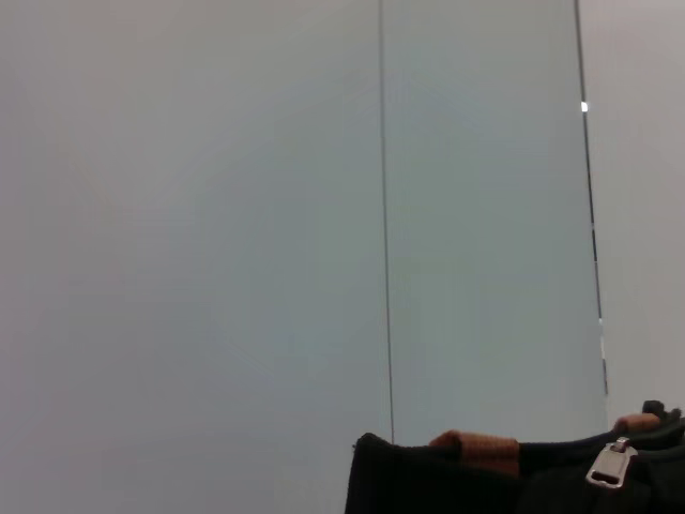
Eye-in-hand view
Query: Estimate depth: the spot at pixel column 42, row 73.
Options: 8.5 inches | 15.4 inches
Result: 15.4 inches
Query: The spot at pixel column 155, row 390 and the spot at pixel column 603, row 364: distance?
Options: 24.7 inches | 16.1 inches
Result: 24.7 inches
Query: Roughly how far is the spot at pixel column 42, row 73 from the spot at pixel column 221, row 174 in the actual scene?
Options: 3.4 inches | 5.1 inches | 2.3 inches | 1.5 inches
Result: 5.1 inches
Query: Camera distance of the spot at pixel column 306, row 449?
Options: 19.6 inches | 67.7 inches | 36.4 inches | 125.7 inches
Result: 19.6 inches
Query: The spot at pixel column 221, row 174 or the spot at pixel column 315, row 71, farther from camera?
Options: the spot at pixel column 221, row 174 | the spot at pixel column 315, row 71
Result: the spot at pixel column 315, row 71
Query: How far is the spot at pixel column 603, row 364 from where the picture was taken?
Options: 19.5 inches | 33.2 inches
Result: 33.2 inches
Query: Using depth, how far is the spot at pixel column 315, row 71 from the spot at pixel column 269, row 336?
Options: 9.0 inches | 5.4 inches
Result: 9.0 inches
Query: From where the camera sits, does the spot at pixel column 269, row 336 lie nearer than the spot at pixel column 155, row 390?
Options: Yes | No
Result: No
